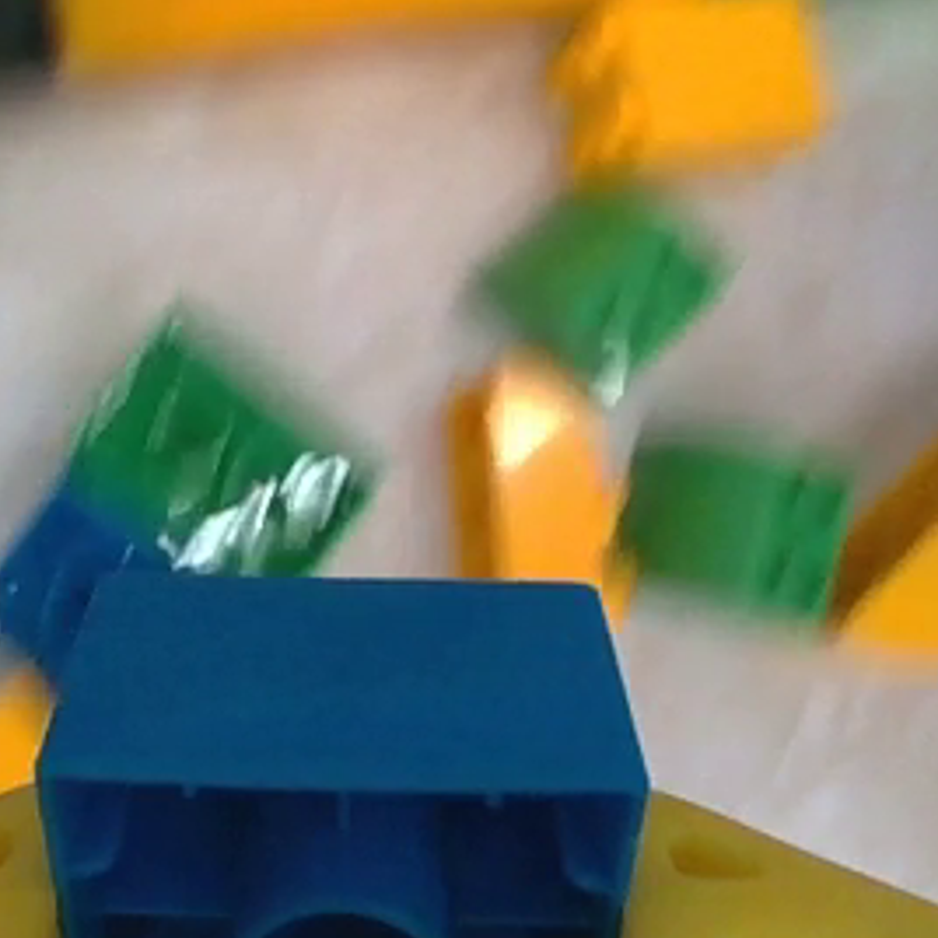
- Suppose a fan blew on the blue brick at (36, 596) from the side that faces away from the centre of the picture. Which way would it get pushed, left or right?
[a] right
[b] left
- [a]
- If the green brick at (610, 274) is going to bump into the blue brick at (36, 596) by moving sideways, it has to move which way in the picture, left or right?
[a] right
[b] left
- [b]
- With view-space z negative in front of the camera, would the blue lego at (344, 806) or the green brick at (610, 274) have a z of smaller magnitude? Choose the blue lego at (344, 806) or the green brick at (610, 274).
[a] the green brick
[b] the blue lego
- [b]
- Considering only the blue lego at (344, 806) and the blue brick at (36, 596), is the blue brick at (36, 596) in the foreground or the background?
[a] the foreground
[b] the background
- [b]
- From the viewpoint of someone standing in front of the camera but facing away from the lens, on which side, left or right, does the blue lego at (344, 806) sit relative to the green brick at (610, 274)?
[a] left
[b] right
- [a]
